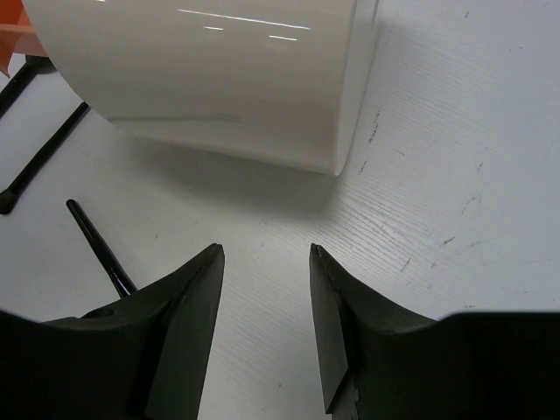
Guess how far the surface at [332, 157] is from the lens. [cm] 21.3 centimetres
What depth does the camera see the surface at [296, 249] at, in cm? 34.3 centimetres
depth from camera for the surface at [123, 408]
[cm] 6.3 centimetres
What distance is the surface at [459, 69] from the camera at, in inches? 13.6 inches
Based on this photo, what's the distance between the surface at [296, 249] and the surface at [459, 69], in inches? 9.7 inches
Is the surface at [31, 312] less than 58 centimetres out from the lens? yes
